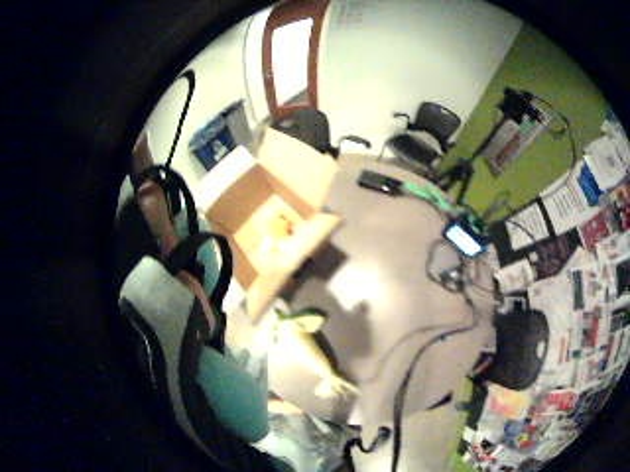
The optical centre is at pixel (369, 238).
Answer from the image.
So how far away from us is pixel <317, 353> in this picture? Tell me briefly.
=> Depth: 28.6 cm.
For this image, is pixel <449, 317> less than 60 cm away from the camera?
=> yes
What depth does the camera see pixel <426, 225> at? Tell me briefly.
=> Depth: 50.0 cm.
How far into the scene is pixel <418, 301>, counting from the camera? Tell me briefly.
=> Roughly 39.6 cm from the viewpoint.
